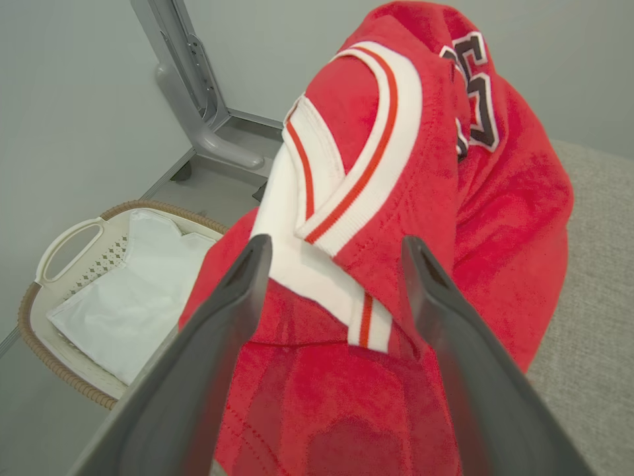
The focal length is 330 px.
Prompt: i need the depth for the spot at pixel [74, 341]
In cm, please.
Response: Roughly 43.2 cm from the viewpoint.

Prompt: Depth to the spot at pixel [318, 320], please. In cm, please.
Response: Depth: 13.8 cm.

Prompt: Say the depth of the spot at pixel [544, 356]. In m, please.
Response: 0.135 m or so.

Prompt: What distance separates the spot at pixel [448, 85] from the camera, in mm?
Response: It's 139 mm away.

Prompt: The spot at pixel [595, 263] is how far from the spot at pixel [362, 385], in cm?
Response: 13.5 cm

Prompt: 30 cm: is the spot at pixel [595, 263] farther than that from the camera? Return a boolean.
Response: false

